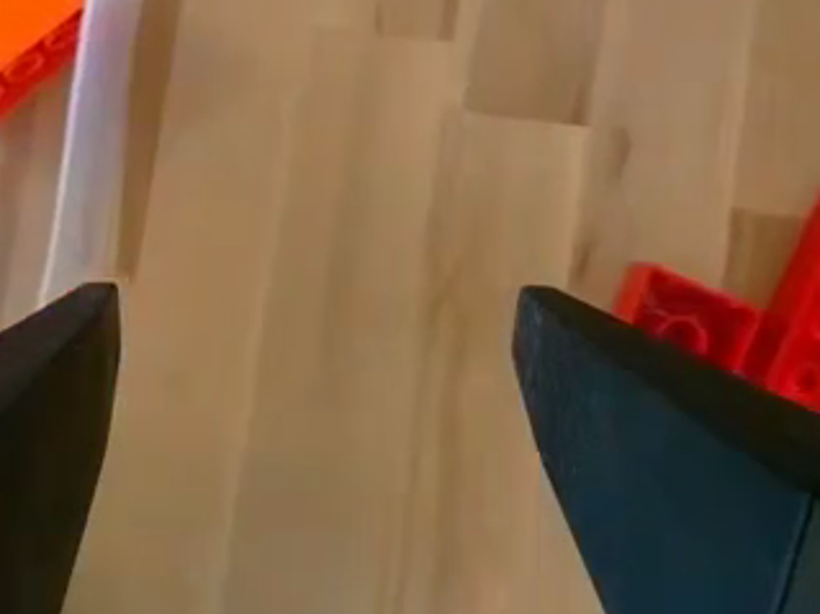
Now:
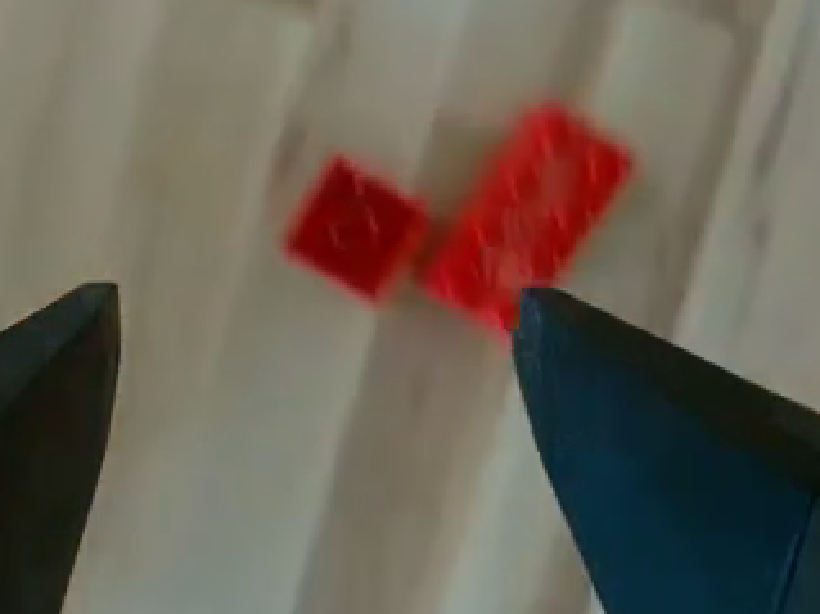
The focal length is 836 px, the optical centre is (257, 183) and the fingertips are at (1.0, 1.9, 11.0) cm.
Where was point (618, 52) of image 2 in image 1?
out of view
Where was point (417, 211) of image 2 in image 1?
[744, 313]
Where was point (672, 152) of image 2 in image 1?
out of view
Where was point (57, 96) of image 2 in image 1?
[344, 242]
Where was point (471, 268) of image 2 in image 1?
[815, 368]
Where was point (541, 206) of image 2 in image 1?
out of view
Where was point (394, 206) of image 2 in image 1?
[718, 310]
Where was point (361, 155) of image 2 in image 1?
[664, 263]
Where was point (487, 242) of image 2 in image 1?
out of view
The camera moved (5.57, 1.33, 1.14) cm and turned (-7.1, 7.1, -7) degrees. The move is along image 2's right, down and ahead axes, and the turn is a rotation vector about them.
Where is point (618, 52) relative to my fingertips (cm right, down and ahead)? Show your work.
Match in image 1: out of view, so can't triangulate
Estimated depth ≈ 24.8 cm
Right of the camera = (x - centre x) · depth / focal length = (618 - 257) · 24.8 / 836 = 10.7 cm
Down from the camera = (y - centre y) · depth / focal length = (52 - 183) · 24.8 / 836 = -3.9 cm
From the fingertips = (right, down, depth) - fingertips = (10.7, -3.9, 24.8) - (1.0, 1.9, 11.0) = (9.7, -5.8, 13.8) cm
Between the fingers? no
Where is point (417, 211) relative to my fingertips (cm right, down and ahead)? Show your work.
Match in image 1: (744, 313)
Lens distortion: small
With the camera's turn undone = (744, 313) rotated by (7.1, -7.1, 7) degrees = (597, 252)
Shift in x = 597 - 417 = 180 px
Pixels from centre = 597 - 257 = 340 px
Depth = (focal length · move right - pixels from centre · move ahead) / shift = (836 · 5.57 - 340 · 1.14) / 180 = (4656.52 - 387.6) / 180 = 4268.92 / 180 = 23.7 cm
Right of the camera = (x - centre x) · depth / focal length = (417 - 257) · 23.7 / 836 = 4.5 cm
Down from the camera = (y - centre y) · depth / focal length = (211 - 183) · 23.7 / 836 = 0.8 cm
From the fingertips = (right, down, depth) - fingertips = (4.5, 0.8, 23.7) - (1.0, 1.9, 11.0) = (3.5, -1.1, 12.7) cm
Between the fingers? no
